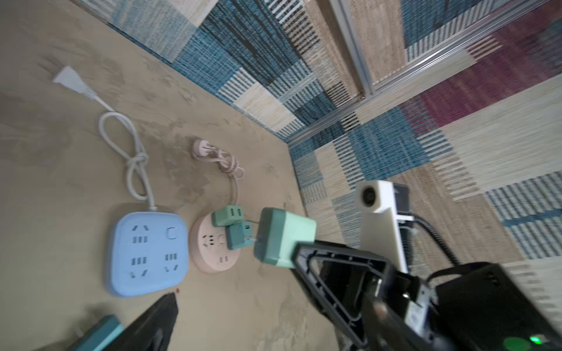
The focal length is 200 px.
> How far do you reckon the spot at pixel (103, 211) is from the spot at pixel (173, 291)? Use metres. Digits only.
0.145
> Say which is more distant from the camera: the spot at pixel (103, 211) or the spot at pixel (223, 62).
spot at pixel (223, 62)
> Compare the depth of the spot at pixel (323, 311) and the spot at pixel (147, 233); which is closer to the camera?
spot at pixel (323, 311)
> Which is closer: the spot at pixel (144, 306), the spot at pixel (370, 324)?
spot at pixel (370, 324)
